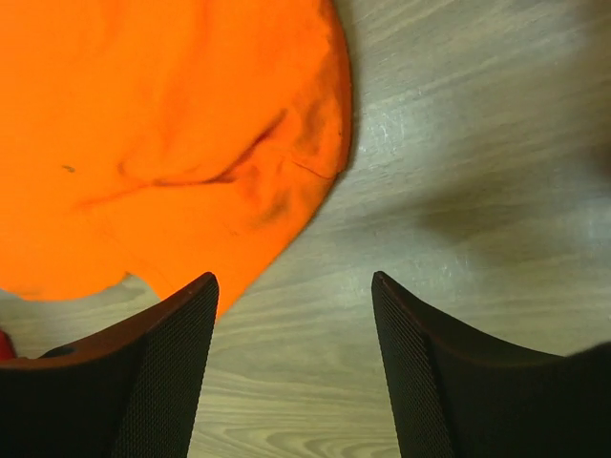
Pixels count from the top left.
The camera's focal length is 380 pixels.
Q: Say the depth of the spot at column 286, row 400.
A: Roughly 25.3 centimetres.
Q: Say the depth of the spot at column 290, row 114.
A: Roughly 17.5 centimetres.
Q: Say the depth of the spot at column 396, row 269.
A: Roughly 18.4 centimetres.
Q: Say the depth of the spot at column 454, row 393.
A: Roughly 6.6 centimetres.
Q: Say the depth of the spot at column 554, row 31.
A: Roughly 12.7 centimetres.
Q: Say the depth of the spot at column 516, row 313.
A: Roughly 16.1 centimetres.
